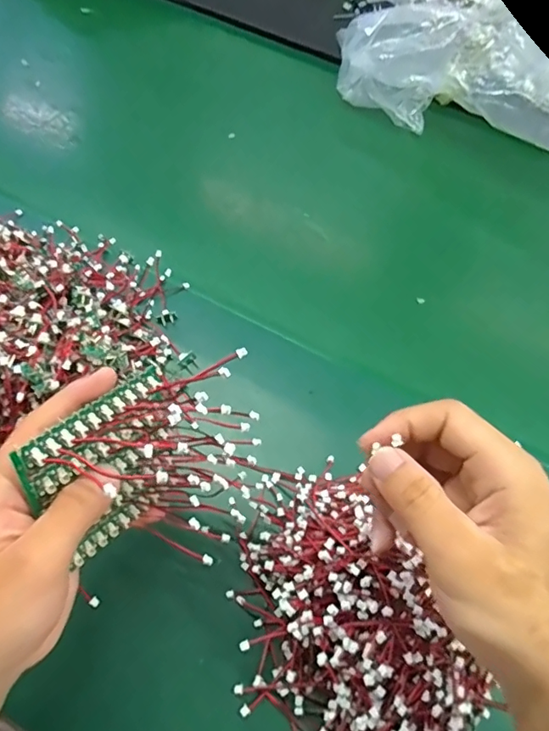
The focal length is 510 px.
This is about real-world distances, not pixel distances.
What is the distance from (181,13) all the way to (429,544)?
26.37 inches

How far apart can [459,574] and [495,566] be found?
0.013 m

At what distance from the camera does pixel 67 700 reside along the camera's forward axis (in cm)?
28.8

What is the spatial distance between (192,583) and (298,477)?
3.82 inches

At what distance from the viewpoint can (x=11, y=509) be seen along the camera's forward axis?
23.3cm

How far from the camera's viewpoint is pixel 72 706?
287 millimetres

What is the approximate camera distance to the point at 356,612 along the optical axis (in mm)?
278

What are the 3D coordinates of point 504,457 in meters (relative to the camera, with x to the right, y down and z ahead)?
(0.095, 0.038, 0.209)

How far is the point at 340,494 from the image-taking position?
338mm

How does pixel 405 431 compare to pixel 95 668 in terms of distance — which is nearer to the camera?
pixel 405 431

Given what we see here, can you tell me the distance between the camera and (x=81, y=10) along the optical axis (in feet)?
2.167

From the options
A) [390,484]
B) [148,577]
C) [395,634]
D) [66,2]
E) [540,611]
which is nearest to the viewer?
[540,611]

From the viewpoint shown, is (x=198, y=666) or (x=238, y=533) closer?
(x=198, y=666)

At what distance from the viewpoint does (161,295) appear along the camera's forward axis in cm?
42.2

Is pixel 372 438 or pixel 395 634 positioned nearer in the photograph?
pixel 372 438

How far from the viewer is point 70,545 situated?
0.226 meters

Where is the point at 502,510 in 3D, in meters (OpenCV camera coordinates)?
(0.091, 0.058, 0.203)

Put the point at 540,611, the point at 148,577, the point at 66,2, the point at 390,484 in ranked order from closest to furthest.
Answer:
the point at 540,611 → the point at 390,484 → the point at 148,577 → the point at 66,2

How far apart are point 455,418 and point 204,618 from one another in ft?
0.663

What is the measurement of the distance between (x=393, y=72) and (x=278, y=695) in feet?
1.914

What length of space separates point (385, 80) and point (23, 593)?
0.585 metres

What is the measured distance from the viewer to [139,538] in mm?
332

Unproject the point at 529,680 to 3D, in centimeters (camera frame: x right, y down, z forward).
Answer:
(9.6, 11.8, 19.2)
